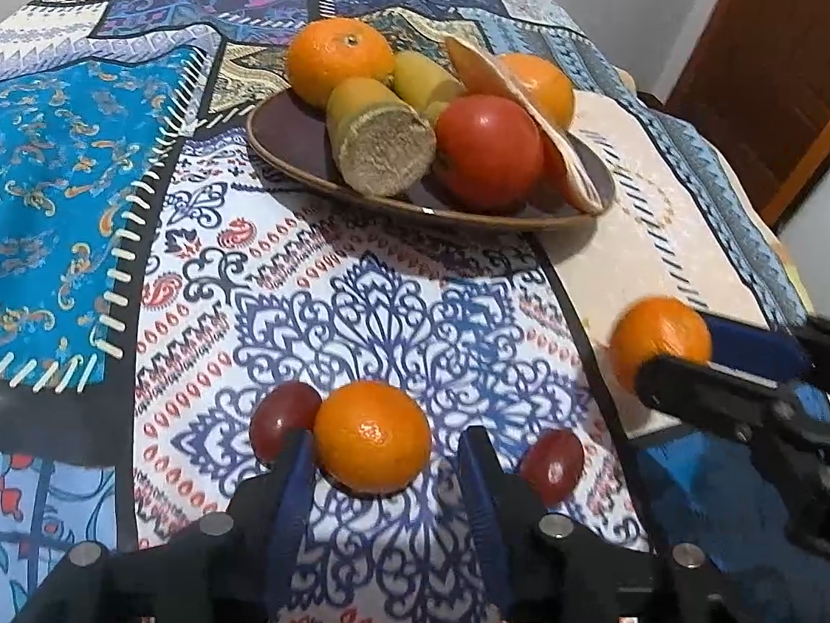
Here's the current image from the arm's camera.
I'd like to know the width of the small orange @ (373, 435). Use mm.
About 33 millimeters.
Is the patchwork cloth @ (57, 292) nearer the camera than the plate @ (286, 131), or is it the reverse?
That would be the patchwork cloth.
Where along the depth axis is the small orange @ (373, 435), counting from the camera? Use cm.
It's roughly 11.8 centimeters from the lens.
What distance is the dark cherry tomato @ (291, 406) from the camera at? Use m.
Close to 0.128 meters.
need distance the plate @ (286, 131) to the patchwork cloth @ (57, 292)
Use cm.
About 13.1 centimeters apart.
